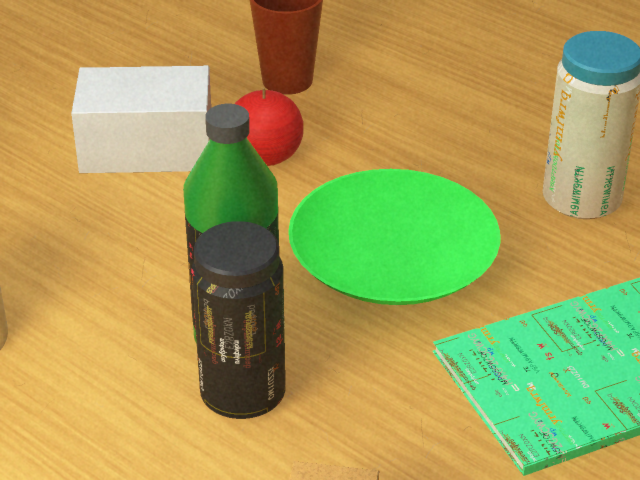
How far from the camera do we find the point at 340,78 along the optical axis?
140.3cm

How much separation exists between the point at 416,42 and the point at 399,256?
0.341m

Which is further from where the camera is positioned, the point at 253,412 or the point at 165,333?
the point at 165,333

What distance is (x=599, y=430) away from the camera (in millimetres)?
1028

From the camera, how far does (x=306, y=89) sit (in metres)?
1.387

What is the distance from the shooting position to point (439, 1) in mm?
1518

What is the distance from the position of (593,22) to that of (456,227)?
1.276 ft

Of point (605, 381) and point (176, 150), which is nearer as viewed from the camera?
point (605, 381)

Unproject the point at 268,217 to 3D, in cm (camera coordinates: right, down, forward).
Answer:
(-3.6, -1.6, 102.7)

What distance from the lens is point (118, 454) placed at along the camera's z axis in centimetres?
102.4

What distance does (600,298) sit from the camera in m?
1.138

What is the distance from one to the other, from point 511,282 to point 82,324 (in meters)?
0.341

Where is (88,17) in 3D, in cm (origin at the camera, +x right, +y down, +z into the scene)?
(-23.7, -22.8, 149.1)

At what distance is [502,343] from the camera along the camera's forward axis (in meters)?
1.098

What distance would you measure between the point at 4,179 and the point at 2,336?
21.5 cm

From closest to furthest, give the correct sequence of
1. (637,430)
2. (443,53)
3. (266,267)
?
(266,267) < (637,430) < (443,53)

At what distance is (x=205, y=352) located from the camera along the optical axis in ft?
3.333
